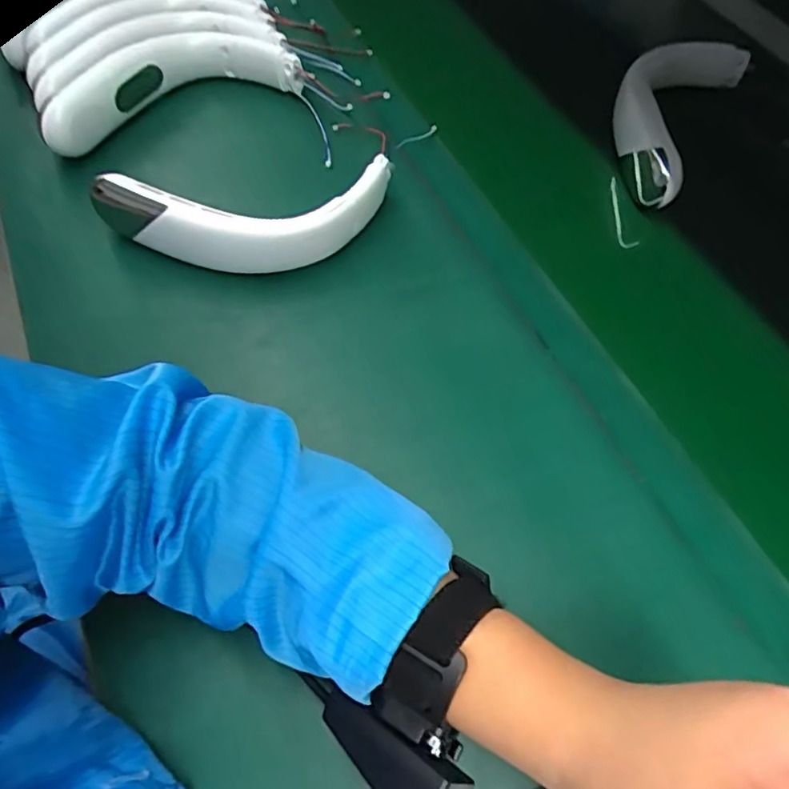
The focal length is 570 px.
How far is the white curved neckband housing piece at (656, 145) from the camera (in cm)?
54.0
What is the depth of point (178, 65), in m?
0.544
